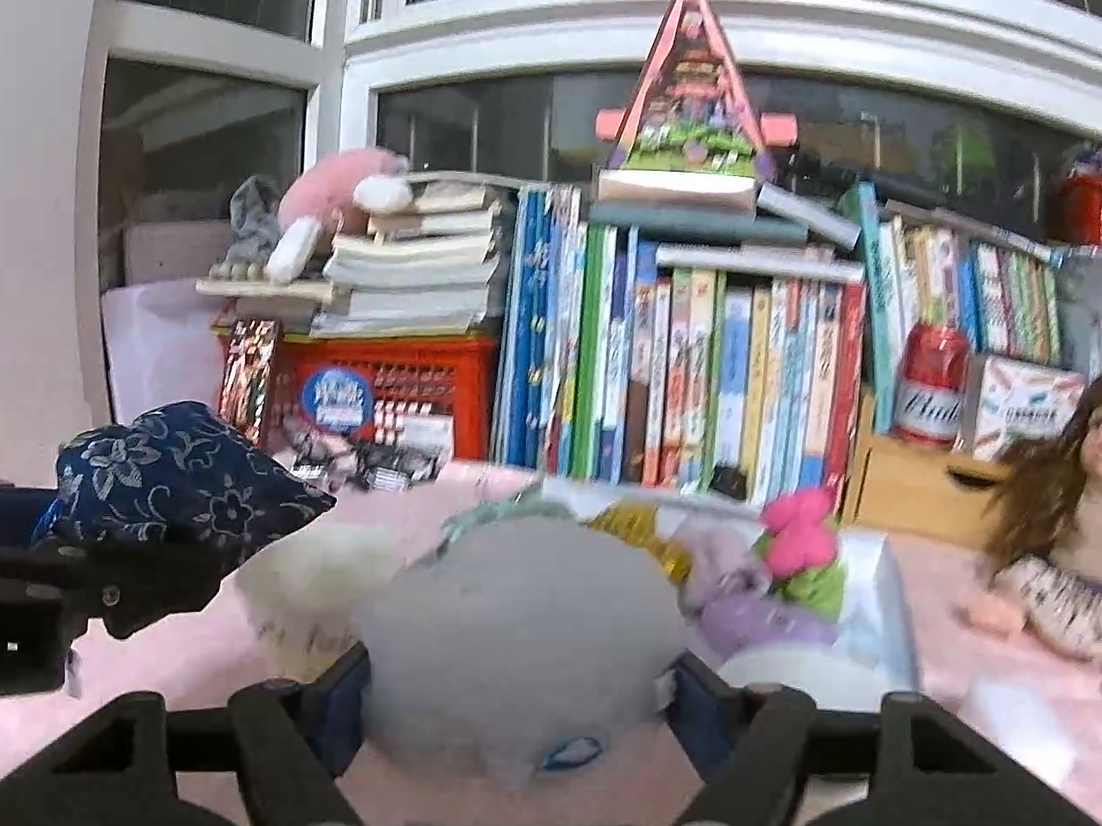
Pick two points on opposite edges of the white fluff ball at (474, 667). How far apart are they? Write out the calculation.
Real size ≈ 7.0 cm
Opposite edges: (364, 718), (666, 580)
Size in the image = √((666 - 364)² + (718 - 580)²) = 332 px
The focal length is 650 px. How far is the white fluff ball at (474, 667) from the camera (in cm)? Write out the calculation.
Depth = focal length × real size / size in the image = 650 × 7.0 / 332 = 13.7 cm
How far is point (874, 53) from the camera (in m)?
0.548
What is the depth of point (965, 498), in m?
0.512
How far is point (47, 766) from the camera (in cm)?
6.0
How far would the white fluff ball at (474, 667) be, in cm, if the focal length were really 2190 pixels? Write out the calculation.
Depth = focal length × real size / size in the image = 2190 × 7.0 / 332 = 46.2 cm
